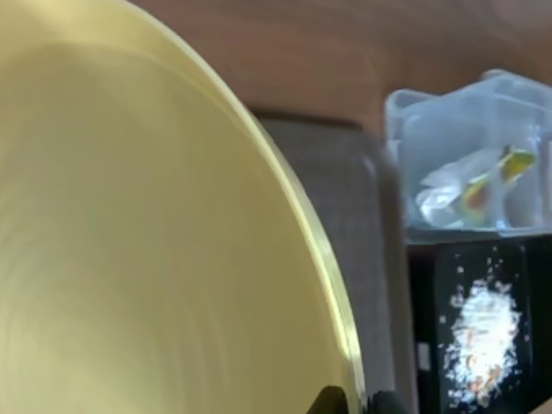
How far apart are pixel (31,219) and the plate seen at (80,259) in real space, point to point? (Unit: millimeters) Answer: 22 mm
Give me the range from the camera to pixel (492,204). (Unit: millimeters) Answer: 495 mm
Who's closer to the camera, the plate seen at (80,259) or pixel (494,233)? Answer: The plate seen at (80,259)
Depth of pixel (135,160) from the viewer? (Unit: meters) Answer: 0.152 m
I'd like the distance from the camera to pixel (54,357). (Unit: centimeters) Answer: 17.5 cm
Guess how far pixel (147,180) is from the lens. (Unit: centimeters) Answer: 15.1 cm
